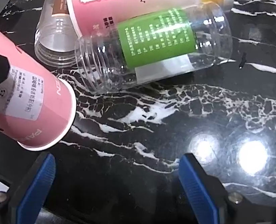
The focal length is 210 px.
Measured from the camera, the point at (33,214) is three inches away.
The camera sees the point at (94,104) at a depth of eight inches.
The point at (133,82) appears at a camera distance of seven inches.
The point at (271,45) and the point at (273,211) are seven inches apart.
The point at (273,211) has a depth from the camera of three inches.
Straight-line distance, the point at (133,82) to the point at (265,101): five inches.
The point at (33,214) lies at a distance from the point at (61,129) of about five inches.
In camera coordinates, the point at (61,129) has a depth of eight inches.
